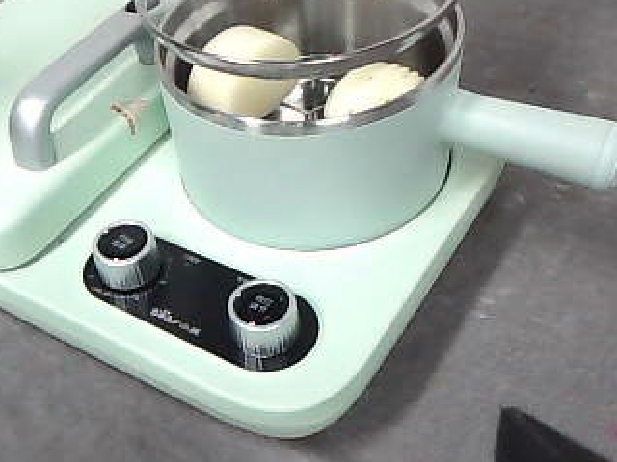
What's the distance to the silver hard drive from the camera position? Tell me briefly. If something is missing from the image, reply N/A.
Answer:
N/A
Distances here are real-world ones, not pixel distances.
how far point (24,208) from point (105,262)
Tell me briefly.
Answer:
Straight line: 5.7 cm.
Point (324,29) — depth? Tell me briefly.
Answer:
Roughly 46.0 cm from the viewpoint.
